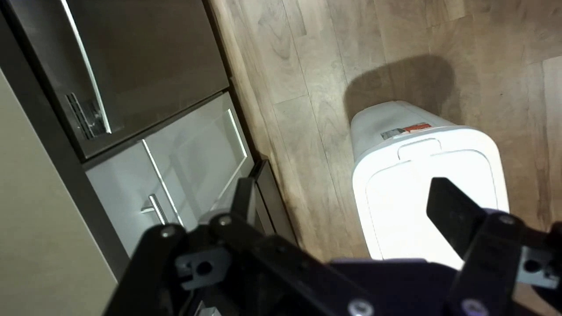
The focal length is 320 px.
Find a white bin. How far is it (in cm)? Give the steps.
Pixel: (412, 147)
Endpoints: (353, 187), (504, 182)
Apparent size = sqrt((504 - 353)**2 + (187 - 182)**2) = 151 px
Real size ~ 31.6 cm
Distance = focal length * real size / apparent size = 320 * 31.6 / 151 = 67.0 cm
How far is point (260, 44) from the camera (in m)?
1.210
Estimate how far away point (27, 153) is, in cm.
40.0
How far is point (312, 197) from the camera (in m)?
1.400
